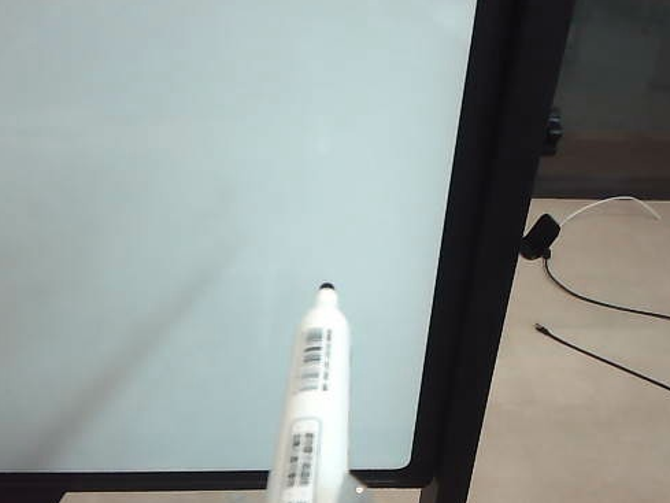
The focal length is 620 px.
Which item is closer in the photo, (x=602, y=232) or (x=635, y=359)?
(x=635, y=359)

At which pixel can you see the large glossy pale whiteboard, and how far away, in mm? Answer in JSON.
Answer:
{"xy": [154, 196], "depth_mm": 296}

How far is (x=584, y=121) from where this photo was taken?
230.7cm

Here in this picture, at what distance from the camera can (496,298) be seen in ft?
1.024

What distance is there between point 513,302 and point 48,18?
168.7 cm

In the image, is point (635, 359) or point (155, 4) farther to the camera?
point (635, 359)

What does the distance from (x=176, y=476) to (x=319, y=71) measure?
256mm

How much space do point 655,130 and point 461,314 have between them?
92.36 inches

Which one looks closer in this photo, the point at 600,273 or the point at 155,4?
the point at 155,4

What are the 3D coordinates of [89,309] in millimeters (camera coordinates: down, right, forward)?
(30, -126, 323)

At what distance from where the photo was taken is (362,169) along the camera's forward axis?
0.959ft

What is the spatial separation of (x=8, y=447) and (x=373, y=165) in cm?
26.7

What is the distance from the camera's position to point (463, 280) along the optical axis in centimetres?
31.5

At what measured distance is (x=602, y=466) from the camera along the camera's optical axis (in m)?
1.250

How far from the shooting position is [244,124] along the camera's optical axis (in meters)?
0.282

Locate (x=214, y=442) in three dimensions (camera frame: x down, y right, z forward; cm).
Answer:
(11.3, -7.1, 36.8)

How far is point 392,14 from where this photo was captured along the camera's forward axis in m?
0.261

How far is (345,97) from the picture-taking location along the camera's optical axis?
0.277 meters
